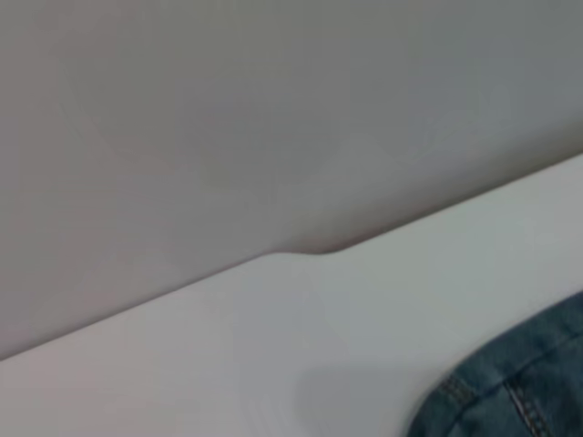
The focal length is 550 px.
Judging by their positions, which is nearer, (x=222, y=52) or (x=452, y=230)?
(x=222, y=52)

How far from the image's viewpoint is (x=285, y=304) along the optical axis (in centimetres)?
41.9

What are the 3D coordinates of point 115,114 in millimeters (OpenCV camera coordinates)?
(-93, -59, 306)

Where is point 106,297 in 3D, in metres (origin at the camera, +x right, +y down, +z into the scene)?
(-0.134, 0.057, 0.418)

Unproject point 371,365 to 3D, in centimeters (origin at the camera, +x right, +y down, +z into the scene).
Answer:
(5.8, 9.7, 37.5)

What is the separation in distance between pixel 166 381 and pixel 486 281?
9.41 inches

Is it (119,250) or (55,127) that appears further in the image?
(119,250)

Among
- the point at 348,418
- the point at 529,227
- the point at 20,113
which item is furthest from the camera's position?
the point at 529,227

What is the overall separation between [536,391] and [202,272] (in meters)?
0.246

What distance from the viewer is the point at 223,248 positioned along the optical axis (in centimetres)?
42.3

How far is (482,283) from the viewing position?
400 millimetres

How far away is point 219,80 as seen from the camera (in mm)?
312

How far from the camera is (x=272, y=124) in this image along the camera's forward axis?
0.349 m

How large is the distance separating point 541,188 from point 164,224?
294 mm

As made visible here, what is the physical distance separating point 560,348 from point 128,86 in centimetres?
30.7

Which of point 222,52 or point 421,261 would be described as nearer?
point 222,52

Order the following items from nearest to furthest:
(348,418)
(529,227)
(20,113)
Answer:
(20,113) → (348,418) → (529,227)

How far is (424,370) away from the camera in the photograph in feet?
1.204

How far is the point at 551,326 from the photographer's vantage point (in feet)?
1.210

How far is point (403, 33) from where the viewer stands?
0.333 metres

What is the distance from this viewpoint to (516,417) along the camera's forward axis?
1.102 feet

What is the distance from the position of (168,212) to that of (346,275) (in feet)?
0.471

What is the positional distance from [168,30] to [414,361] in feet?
0.837
